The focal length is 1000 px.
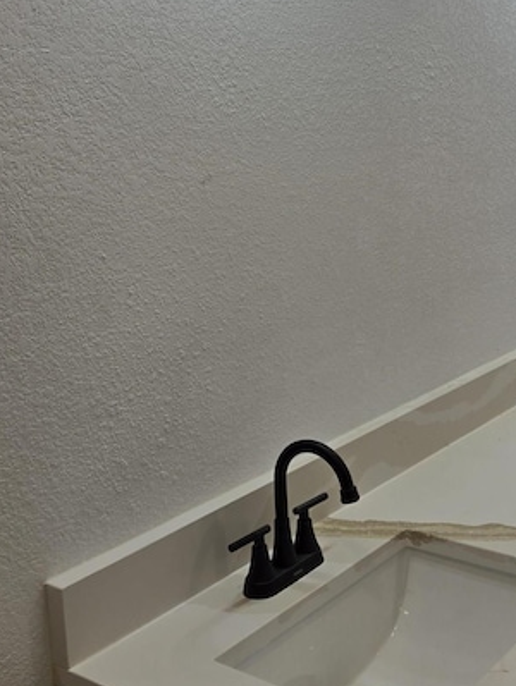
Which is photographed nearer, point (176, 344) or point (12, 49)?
point (12, 49)

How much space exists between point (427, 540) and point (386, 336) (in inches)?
15.1

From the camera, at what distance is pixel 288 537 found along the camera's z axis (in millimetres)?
1418

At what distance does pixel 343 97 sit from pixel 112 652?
0.89 meters

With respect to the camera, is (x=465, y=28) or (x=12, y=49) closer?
(x=12, y=49)

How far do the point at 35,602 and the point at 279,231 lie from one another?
62cm

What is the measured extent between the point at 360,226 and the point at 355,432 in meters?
0.35

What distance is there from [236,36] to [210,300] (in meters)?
0.38

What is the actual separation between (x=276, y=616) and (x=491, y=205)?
40.4 inches

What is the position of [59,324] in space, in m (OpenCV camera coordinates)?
(-0.23, -0.03, 1.22)

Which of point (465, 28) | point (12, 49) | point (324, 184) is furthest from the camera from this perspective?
point (465, 28)

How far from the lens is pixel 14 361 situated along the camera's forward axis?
3.87 ft

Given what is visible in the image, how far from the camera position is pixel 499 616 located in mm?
1450

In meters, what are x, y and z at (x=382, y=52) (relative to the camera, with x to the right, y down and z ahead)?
(0.21, -0.50, 1.67)

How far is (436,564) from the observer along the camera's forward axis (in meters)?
1.51

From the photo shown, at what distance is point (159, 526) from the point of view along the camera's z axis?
1377mm

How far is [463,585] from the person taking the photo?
149cm

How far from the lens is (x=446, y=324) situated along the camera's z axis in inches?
74.9

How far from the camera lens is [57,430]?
1.24 m

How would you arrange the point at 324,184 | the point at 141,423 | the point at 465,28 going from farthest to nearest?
1. the point at 465,28
2. the point at 324,184
3. the point at 141,423

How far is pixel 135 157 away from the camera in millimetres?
1284

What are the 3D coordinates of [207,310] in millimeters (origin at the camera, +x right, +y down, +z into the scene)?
(-69, -48, 1411)
